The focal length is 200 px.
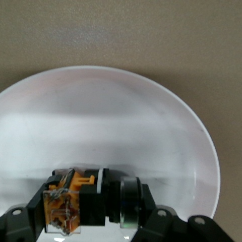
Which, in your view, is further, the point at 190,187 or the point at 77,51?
the point at 190,187

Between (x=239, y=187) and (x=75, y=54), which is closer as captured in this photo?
(x=75, y=54)

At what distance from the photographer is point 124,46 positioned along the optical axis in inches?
5.02

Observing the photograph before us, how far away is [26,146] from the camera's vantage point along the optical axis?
0.14 metres

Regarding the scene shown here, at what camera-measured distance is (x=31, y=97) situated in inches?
4.83

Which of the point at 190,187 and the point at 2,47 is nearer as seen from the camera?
the point at 2,47

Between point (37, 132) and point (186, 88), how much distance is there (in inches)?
4.34

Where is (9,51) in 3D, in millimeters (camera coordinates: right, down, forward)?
(-72, -45, 121)

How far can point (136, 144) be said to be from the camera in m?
0.15

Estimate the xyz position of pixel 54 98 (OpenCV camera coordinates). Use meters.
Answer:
(-0.045, -0.015, 0.128)

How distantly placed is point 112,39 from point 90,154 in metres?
0.08

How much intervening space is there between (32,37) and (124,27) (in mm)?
59

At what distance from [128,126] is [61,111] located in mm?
49

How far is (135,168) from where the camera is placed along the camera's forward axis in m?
0.15

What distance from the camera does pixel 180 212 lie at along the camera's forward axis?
0.17 m

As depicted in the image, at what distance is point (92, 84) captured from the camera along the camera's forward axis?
0.422ft

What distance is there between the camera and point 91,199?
12.7cm
